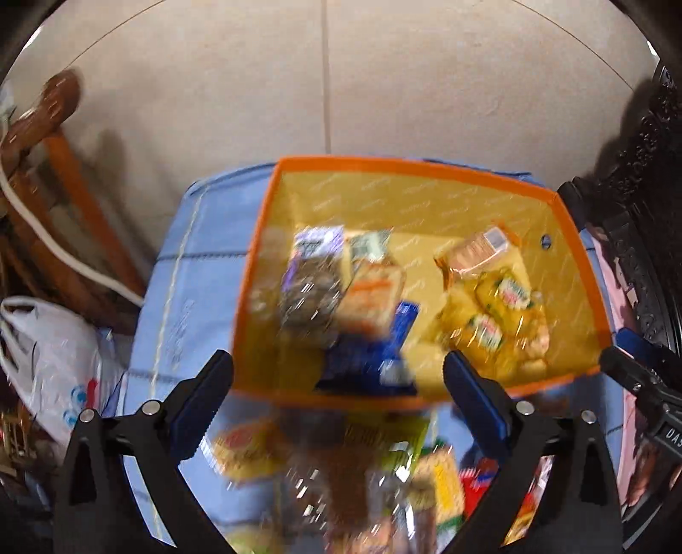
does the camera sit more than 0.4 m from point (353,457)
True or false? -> false
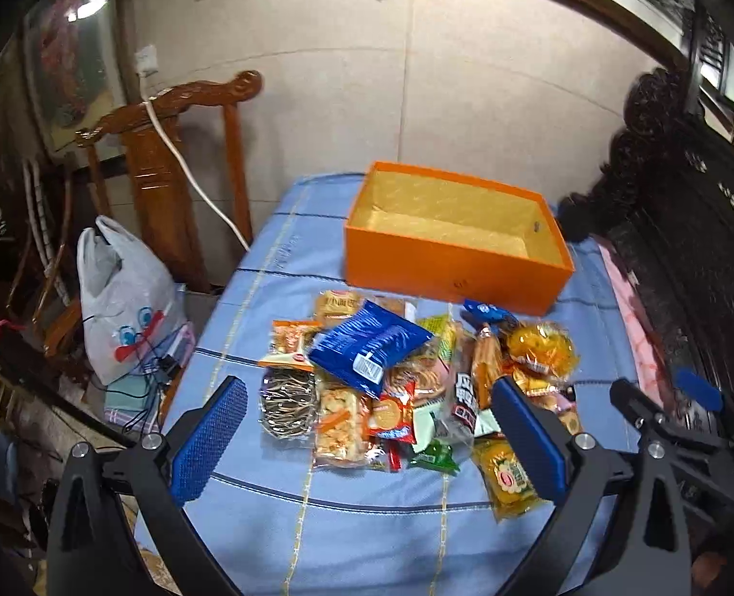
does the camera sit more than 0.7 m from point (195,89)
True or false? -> false
